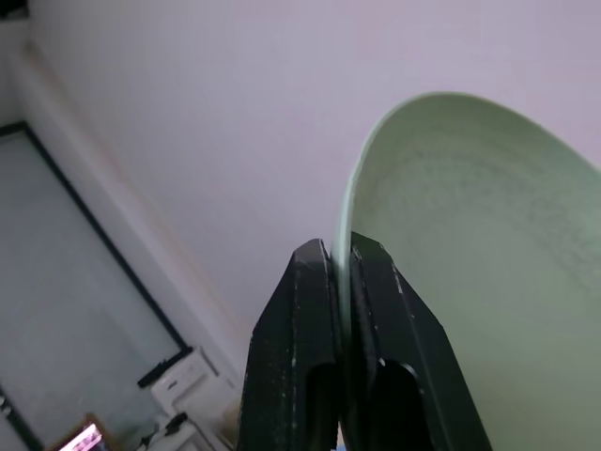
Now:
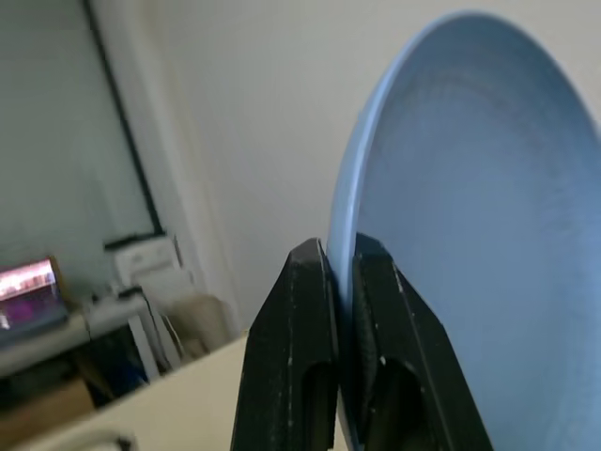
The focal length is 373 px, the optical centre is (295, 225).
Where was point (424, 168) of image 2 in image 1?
hidden
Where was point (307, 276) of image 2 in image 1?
on the gripper
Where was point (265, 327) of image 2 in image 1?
on the gripper
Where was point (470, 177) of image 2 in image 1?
hidden
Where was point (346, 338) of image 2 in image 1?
on the gripper
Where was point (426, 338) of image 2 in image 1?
on the gripper
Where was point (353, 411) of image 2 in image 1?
on the gripper
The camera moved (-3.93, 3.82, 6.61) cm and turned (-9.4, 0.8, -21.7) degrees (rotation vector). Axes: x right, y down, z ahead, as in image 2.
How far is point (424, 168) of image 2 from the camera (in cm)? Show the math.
In image 1: hidden, so can't triangulate
Depth ≈ 12.9 cm
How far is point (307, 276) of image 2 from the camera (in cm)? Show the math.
In image 1: it moves with the camera, so can't triangulate
Depth ≈ 7.2 cm
